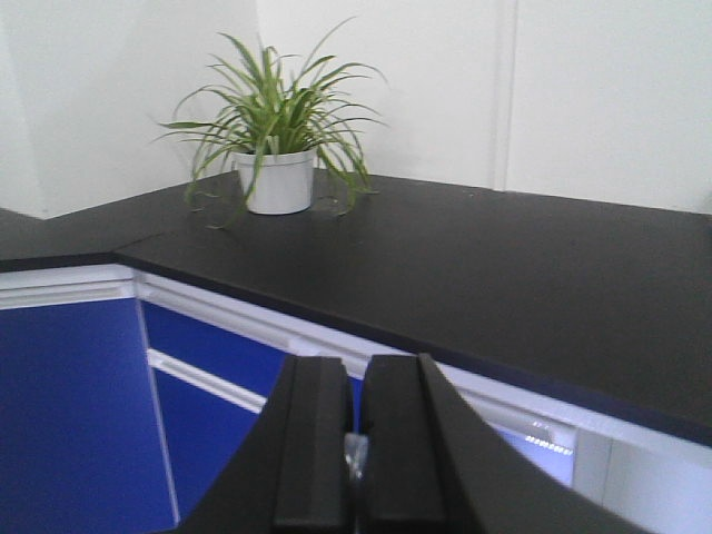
What's the z-distance of point (570, 259) from the camera, in mm? Tell me briefly.
Roughly 893 mm from the viewpoint.
Quick one: depth of point (515, 507), in mm? Answer in a sentence.
Its depth is about 67 mm.
Work out whether point (636, 413) or point (300, 205) is the more distant one. Answer in a sentence.
Point (300, 205), it's more distant.
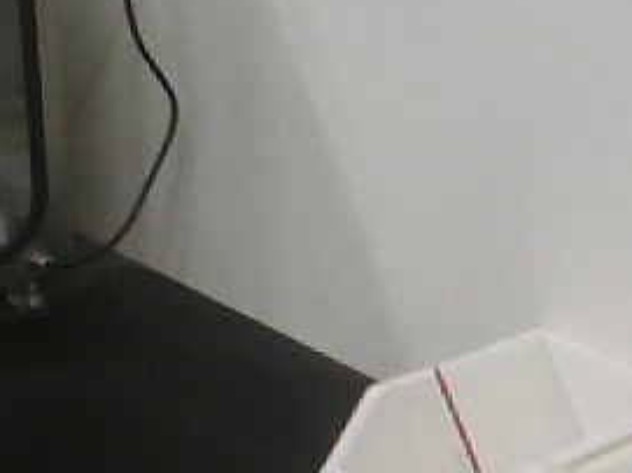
What's the z-distance of point (593, 397) from the camera, in mm? Tell me briefly.
Roughly 868 mm from the viewpoint.
Quick one: depth of point (271, 57), in mm? Answer in a sentence.
Its depth is about 1126 mm.
Work out whether point (225, 208) or point (595, 138) is the more distant one. Answer in a sentence.
Point (225, 208), it's more distant.
